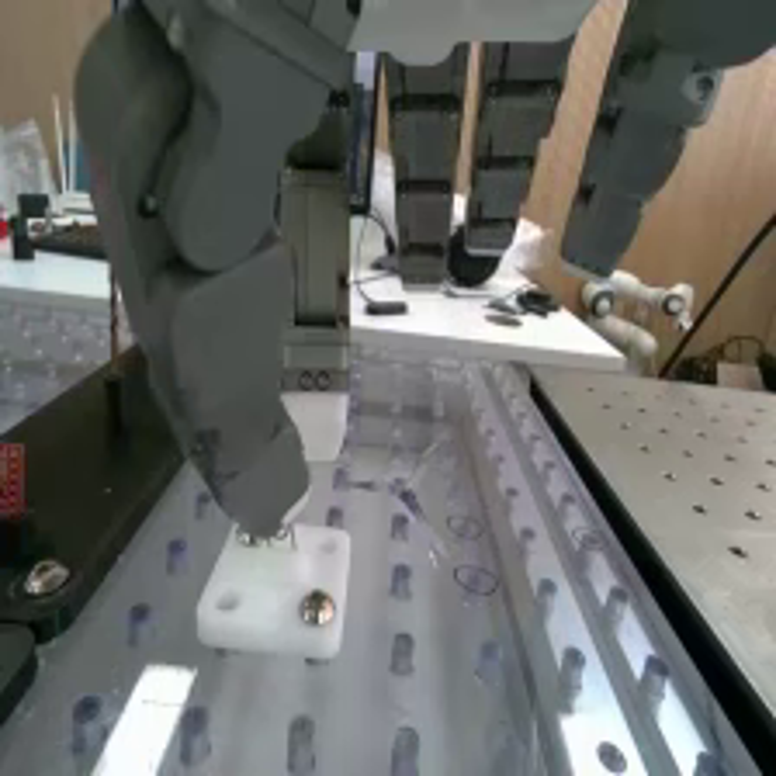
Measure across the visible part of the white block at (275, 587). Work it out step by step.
Actual size ≈ 3.9 cm
Edges: (208, 580), (346, 596)
Size in the image = √((346 - 208)² + (596 - 580)²) = 139 px
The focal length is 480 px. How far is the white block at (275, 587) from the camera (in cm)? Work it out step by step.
Depth = focal length × actual size / size in the image = 480 × 3.9 / 139 = 13.5 cm
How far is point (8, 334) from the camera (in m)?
0.29
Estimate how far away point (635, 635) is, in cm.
14.4
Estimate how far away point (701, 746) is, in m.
0.12
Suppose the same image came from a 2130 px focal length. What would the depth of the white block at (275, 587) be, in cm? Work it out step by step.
Depth = focal length × actual size / size in the image = 2130 × 3.9 / 139 = 59.8 cm
